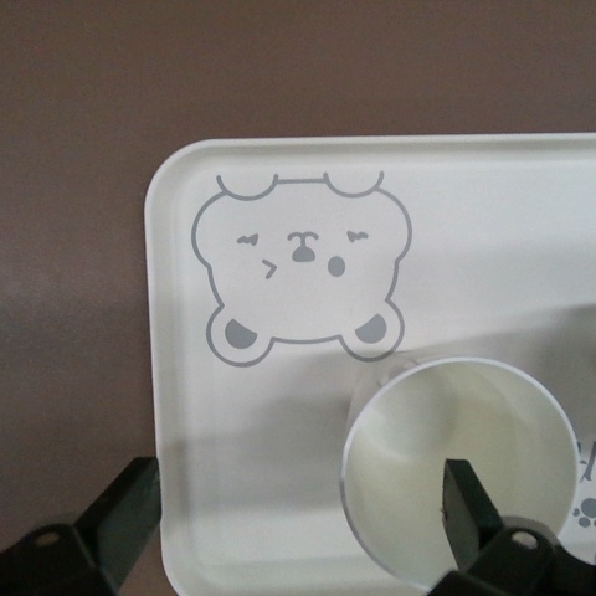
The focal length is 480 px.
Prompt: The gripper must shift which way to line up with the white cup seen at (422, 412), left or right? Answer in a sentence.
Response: To center on the white cup seen at (422, 412), the arm must translate right.

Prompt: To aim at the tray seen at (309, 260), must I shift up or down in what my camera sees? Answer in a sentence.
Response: To be aimed dead at the tray seen at (309, 260), I should move in my camera view up.

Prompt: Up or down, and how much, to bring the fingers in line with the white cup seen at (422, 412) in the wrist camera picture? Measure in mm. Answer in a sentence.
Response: The up/down offset of the white cup seen at (422, 412) from the tool axis, in the end effector's frame, is 3 millimetres up.

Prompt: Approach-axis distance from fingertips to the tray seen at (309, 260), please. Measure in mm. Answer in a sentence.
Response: Depth-wise, along the approach, the tray seen at (309, 260) lies in front of the fingers by 71 millimetres.

